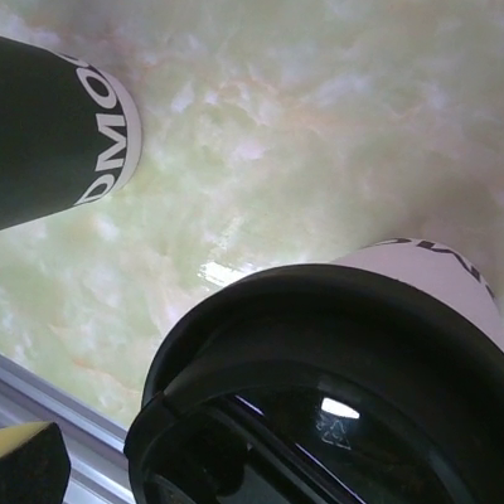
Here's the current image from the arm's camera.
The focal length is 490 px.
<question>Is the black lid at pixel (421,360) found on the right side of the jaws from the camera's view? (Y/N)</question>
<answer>Y</answer>
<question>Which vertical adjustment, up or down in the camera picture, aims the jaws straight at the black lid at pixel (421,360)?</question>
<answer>up</answer>
